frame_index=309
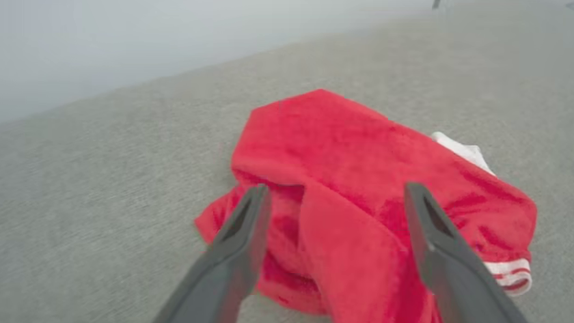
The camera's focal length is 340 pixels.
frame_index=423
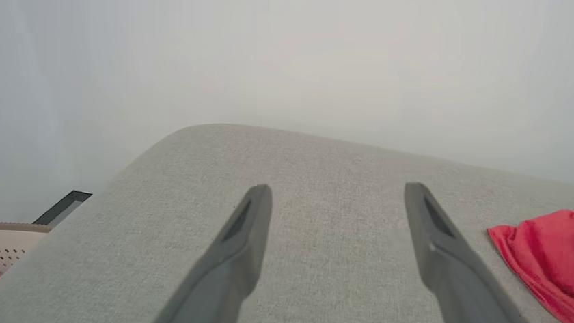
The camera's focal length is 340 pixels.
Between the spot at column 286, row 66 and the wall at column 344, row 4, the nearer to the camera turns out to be the wall at column 344, row 4.
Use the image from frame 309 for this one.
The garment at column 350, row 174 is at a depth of twenty-two centimetres.
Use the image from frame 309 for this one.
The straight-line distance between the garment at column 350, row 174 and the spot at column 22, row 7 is thirty-nine centimetres.
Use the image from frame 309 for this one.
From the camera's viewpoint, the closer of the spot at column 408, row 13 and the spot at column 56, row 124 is the spot at column 56, row 124.
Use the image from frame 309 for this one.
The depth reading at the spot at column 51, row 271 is twenty-six centimetres.
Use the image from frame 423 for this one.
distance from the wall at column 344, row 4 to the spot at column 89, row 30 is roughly forty-five centimetres
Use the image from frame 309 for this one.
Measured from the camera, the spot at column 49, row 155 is thirty-three centimetres away.
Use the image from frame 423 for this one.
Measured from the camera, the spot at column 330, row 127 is sixty-two centimetres away.
